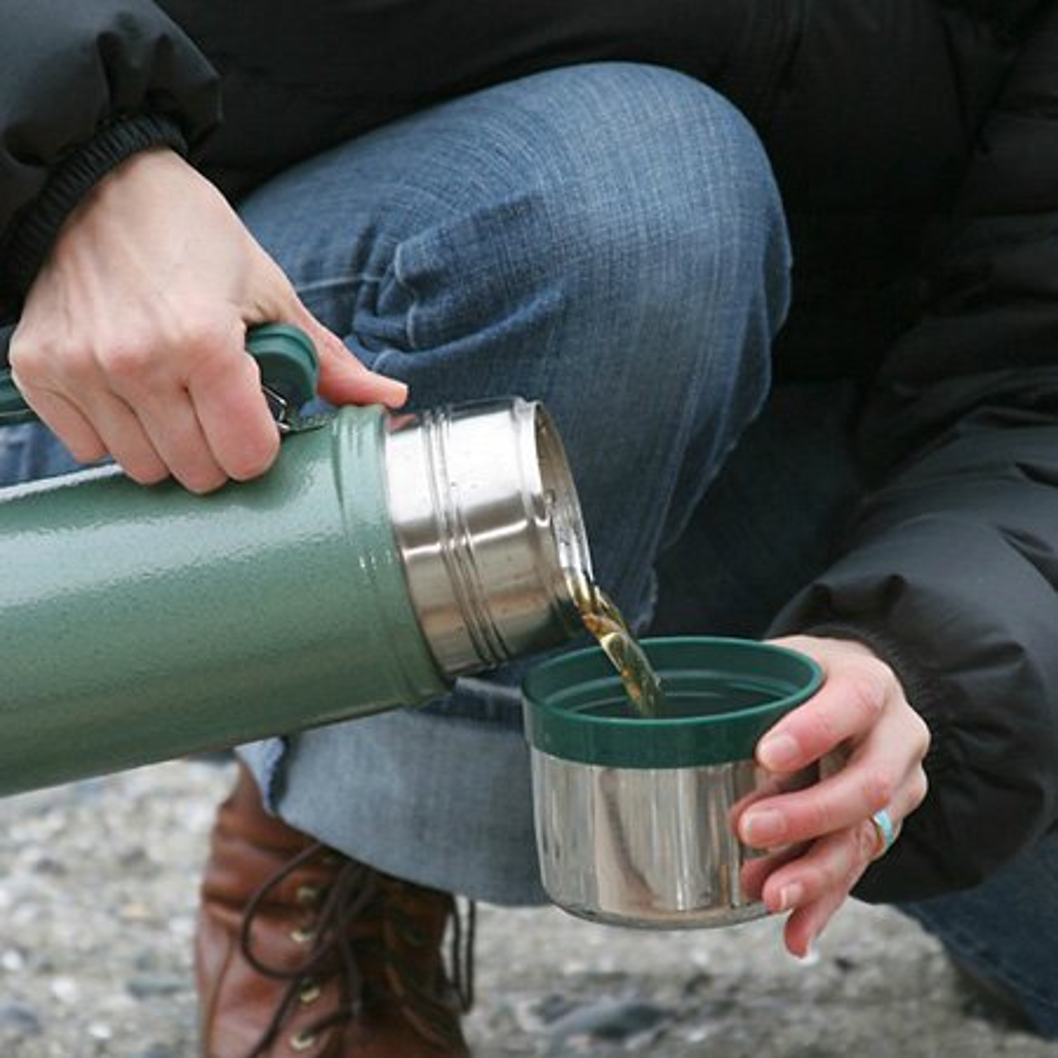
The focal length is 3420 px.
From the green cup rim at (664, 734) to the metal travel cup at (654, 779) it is 0.017 m.
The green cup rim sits 1.087 m from the camera.
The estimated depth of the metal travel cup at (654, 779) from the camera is 1.095 m.
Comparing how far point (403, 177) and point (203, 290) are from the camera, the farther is point (403, 177).
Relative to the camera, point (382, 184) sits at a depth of 1.302 m.
